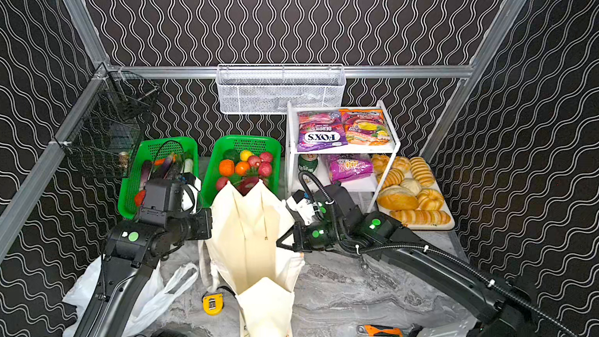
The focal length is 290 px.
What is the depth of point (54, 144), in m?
0.705
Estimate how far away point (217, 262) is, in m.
0.627
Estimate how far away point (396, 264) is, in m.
0.517
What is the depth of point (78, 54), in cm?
83.8
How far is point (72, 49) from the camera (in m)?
0.811
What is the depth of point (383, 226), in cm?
53.7
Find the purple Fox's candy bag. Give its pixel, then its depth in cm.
(315, 130), 79.4 cm
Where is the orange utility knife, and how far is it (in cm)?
(372, 330), 80.4 cm
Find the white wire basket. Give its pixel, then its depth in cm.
(253, 88), 103.7 cm
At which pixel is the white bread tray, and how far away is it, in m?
(448, 227), 1.013 m
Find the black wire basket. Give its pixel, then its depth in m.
(104, 137), 0.953 m
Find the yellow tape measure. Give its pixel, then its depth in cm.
(213, 304), 83.9 cm
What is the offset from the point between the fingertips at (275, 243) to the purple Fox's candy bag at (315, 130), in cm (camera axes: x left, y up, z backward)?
-11.0, 29.8, -7.5
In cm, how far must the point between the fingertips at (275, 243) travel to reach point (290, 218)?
7.5
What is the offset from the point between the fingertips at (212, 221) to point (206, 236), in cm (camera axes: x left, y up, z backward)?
-1.0, -2.0, 10.7
